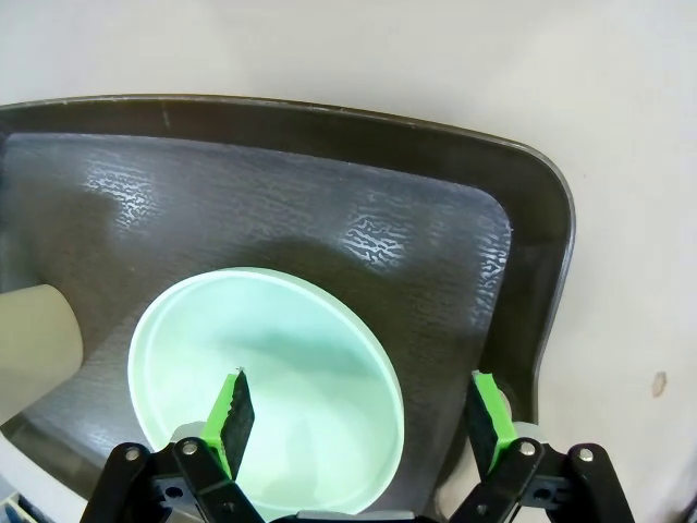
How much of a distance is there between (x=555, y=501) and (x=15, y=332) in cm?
24.9

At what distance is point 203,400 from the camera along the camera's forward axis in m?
0.170

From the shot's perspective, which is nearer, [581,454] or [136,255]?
[581,454]

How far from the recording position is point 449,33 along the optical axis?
15.3 cm

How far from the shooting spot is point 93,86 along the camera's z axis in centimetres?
18.7

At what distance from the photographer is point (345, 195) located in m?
0.172

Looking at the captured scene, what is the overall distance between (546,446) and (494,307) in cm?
8.2

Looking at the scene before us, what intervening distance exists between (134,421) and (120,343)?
0.184 feet

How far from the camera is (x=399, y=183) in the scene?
0.550 feet

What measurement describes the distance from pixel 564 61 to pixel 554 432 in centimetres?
18.5

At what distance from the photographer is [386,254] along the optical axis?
173 mm

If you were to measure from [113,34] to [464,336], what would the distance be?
264 millimetres

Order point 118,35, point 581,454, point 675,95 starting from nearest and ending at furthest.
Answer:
point 581,454, point 675,95, point 118,35

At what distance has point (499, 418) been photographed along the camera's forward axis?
0.349 ft

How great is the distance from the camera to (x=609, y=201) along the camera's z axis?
15.5 cm

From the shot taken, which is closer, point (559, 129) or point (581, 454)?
point (581, 454)

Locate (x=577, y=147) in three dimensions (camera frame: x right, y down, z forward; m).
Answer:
(0.101, -0.056, 0.153)

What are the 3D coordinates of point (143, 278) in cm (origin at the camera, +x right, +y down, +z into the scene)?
(-11.6, 0.4, 19.8)

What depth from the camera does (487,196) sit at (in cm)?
16.1

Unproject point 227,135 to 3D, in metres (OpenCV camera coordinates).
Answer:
(-0.058, -0.062, 0.170)

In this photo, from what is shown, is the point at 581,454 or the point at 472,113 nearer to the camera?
the point at 581,454

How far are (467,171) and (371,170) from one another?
4.1 centimetres

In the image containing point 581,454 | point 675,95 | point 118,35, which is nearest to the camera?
point 581,454
